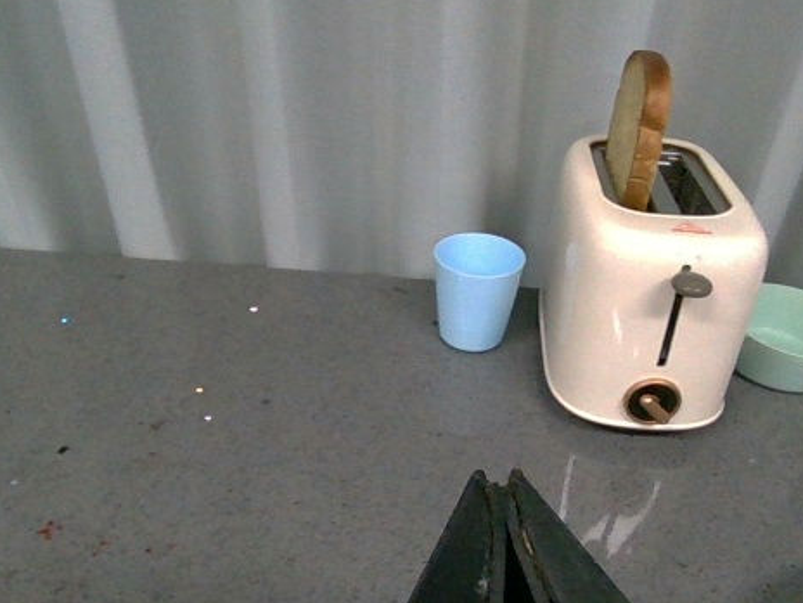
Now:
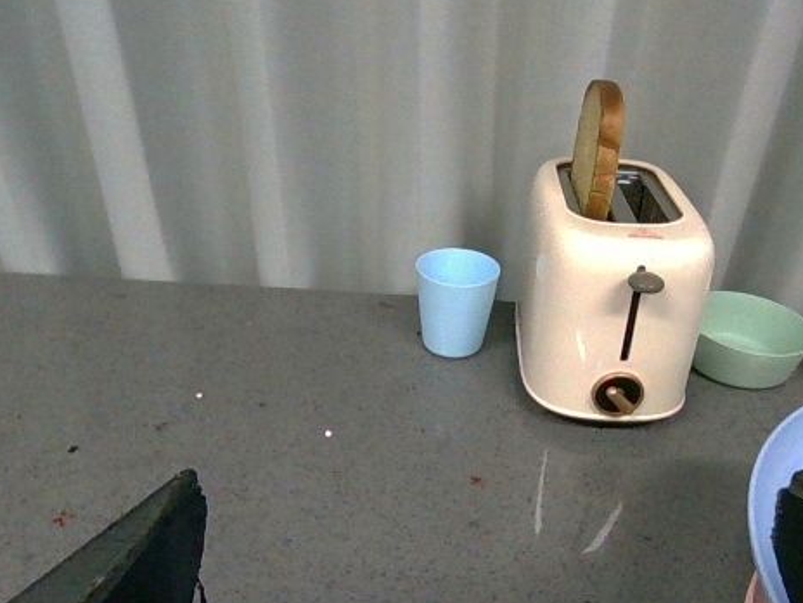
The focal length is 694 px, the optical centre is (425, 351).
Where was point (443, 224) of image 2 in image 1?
[463, 203]
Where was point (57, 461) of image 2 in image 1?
[46, 464]
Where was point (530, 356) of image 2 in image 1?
[556, 354]
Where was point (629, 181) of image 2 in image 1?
[669, 162]
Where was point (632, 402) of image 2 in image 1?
[668, 411]
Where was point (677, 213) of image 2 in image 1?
[725, 204]
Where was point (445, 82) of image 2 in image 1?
[469, 50]
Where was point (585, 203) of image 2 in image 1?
[623, 189]
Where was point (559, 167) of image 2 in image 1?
[593, 146]
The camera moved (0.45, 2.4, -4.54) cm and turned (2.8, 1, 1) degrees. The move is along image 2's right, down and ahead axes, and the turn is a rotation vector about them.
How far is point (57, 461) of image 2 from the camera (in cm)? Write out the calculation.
Match in image 1: (46, 464)
Lens distortion: small
With the camera's turn undone = (46, 464) rotated by (-2.8, -1, -1) degrees = (29, 507)
Parallax in y = 507 - 461 = 46 px
Pixels from centre = 507 - 351 = 156 px
Depth = (focal length * move down - pixels from centre * move ahead) / parallax = (694 * 2.4 - 156 * (-4.54)) / 46 = (1665.6 - (-708.24)) / 46 = 2373.84 / 46 = 51.6 cm
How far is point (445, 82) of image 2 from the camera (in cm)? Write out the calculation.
Match in image 1: (469, 50)
Lens distortion: small
With the camera's turn undone = (469, 50) rotated by (-2.8, -1, -1) degrees = (451, 89)
Parallax in y = 89 - 82 = 7 px, too small to triangulate
Depth: about 64.9 cm
